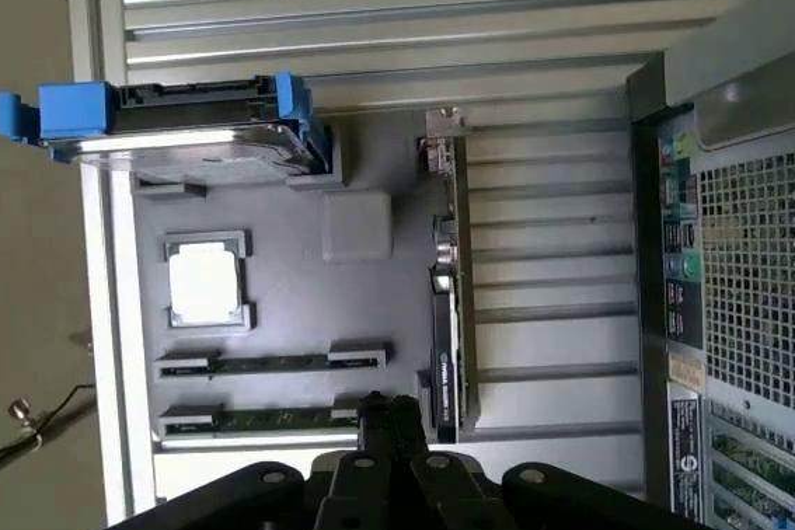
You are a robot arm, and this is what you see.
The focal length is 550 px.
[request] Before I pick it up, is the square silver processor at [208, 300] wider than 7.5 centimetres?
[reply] No
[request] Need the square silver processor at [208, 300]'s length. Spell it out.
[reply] Seven centimetres
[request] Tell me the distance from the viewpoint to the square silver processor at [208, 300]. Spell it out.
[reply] Thirty-five centimetres
